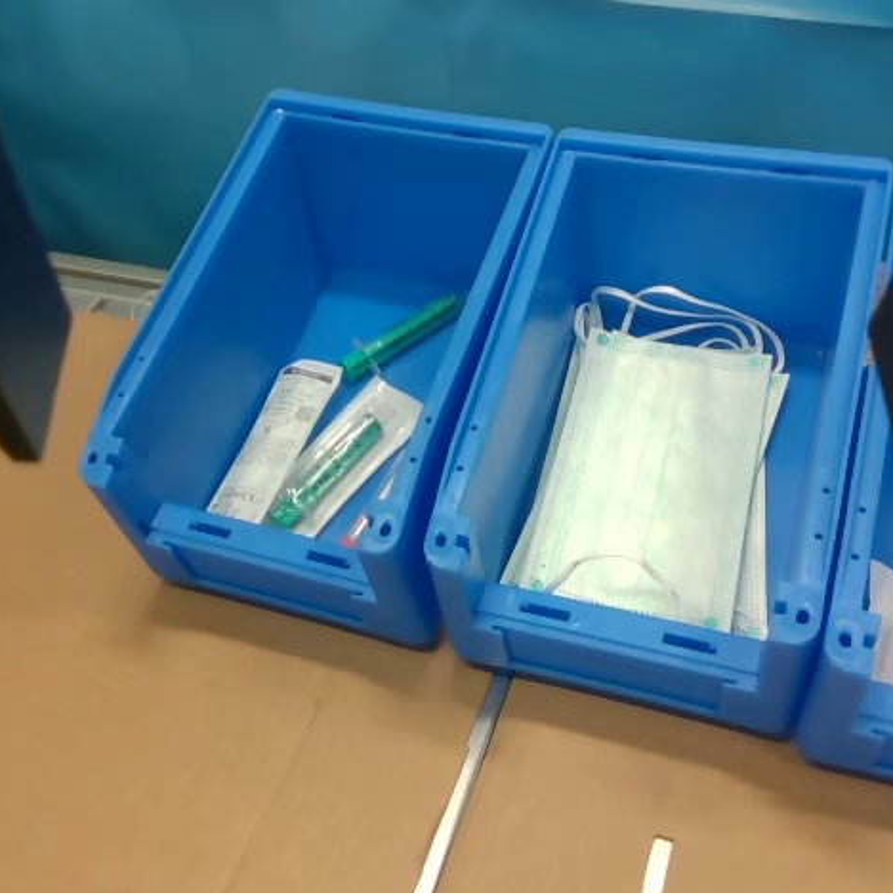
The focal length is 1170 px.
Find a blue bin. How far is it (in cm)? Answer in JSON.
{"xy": [353, 210], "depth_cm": 65.9}
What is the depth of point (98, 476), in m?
0.508
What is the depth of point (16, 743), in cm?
54.1
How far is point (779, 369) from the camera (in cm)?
60.7
